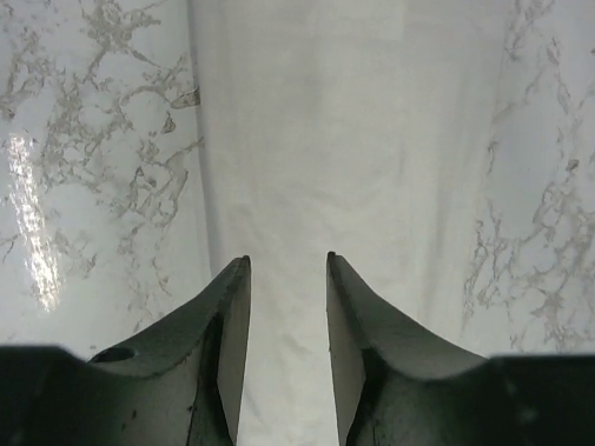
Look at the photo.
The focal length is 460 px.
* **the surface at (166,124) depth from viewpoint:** 9.4 in
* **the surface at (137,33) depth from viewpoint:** 8.8 in
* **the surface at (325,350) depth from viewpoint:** 12.1 in
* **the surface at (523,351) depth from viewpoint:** 14.9 in
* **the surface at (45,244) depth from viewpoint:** 9.1 in
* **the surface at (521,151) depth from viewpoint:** 12.8 in
